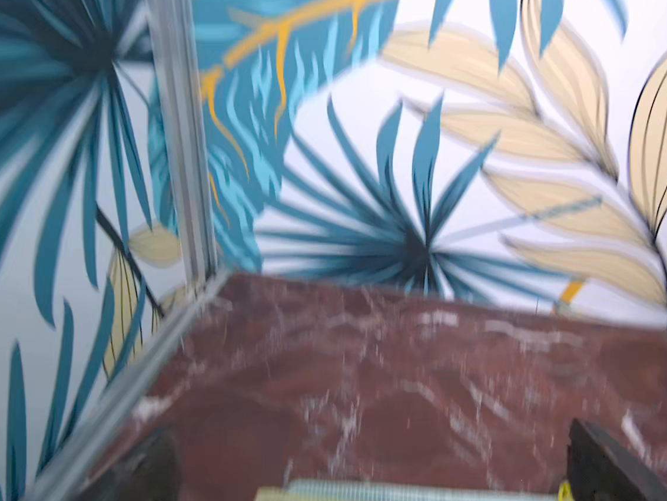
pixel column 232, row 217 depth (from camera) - 56.2 centimetres.
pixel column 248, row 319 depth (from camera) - 48.6 centimetres.
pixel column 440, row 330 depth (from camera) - 47.7 centimetres.
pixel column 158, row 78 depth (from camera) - 45.4 centimetres.
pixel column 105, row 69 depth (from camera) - 38.0 centimetres.
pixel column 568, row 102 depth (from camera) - 41.4 centimetres.
